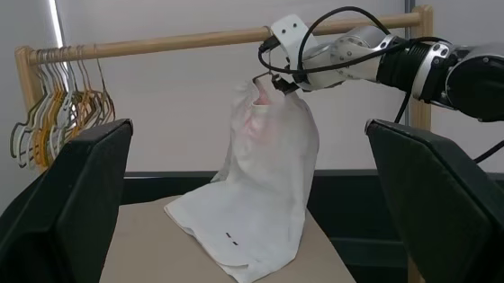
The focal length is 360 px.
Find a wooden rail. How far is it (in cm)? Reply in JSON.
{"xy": [198, 39], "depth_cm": 70.6}
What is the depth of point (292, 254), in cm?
51.4
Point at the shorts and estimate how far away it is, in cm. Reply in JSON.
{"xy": [265, 176], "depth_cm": 64.7}
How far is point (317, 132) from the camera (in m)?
0.597
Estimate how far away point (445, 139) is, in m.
0.080
